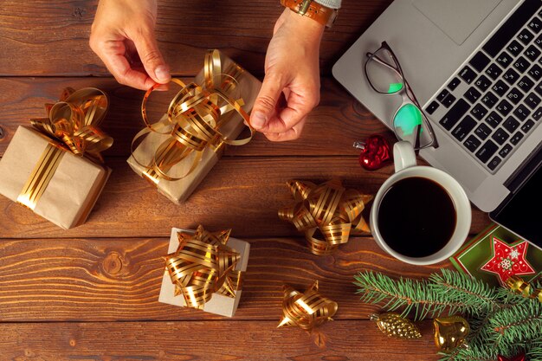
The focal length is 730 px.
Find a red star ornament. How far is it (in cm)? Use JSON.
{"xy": [508, 261], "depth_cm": 83.9}
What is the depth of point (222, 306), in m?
0.81
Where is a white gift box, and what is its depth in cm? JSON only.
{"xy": [216, 299], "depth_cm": 81.2}
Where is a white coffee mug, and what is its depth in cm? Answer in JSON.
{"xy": [440, 179], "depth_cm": 76.9}
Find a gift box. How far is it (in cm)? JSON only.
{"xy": [195, 128], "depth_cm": 76.3}
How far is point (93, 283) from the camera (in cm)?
83.7
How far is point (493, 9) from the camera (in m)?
0.82
